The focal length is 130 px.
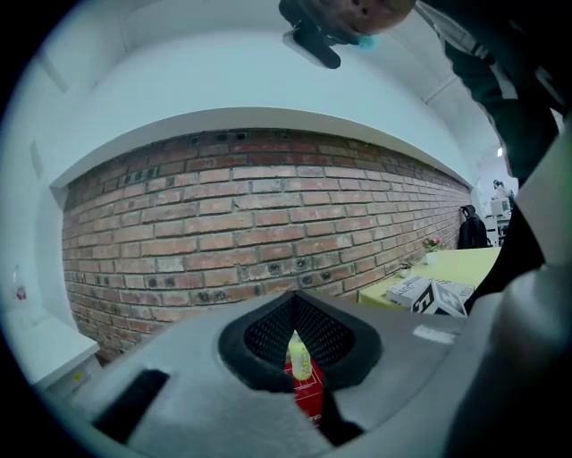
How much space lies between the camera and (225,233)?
409mm

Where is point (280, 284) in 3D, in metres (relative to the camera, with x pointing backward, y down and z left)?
(-0.422, 0.192, 0.027)

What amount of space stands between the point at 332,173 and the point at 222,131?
491 millimetres

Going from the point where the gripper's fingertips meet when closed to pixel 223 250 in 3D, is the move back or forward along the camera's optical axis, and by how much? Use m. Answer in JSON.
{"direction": "forward", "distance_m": 0.293}

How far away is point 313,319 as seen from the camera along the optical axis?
7.5 cm

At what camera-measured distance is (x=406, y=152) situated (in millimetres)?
631

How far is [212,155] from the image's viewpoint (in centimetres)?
43.0

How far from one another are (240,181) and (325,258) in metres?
0.41

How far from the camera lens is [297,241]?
46.2 cm

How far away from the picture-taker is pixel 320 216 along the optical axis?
0.49 meters

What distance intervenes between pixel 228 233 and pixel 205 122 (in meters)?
0.39

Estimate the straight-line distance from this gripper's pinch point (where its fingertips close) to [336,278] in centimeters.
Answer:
42.3

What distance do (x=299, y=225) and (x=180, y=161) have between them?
511 mm

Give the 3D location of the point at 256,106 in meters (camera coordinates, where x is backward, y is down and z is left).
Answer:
(-0.339, -0.384, 0.100)

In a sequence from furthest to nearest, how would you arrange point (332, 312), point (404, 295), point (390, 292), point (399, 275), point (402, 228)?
point (402, 228), point (399, 275), point (390, 292), point (404, 295), point (332, 312)

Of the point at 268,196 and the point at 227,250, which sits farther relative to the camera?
the point at 268,196

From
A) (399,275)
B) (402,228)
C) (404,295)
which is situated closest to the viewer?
(404,295)

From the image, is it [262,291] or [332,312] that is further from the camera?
[262,291]

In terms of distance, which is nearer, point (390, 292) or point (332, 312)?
point (332, 312)

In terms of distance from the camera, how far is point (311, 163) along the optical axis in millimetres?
516

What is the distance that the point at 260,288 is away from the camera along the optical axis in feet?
1.34

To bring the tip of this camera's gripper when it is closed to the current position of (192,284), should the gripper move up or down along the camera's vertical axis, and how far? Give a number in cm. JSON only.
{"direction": "down", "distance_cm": 13.4}

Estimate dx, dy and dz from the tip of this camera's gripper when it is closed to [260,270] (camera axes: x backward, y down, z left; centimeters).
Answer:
(-30.6, 8.8, 9.8)

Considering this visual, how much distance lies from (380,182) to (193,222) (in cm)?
84.0

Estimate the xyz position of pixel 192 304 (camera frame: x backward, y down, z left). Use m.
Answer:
(-0.348, 0.254, 0.312)

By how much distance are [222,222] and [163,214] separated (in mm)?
223

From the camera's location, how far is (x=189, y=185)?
0.40m
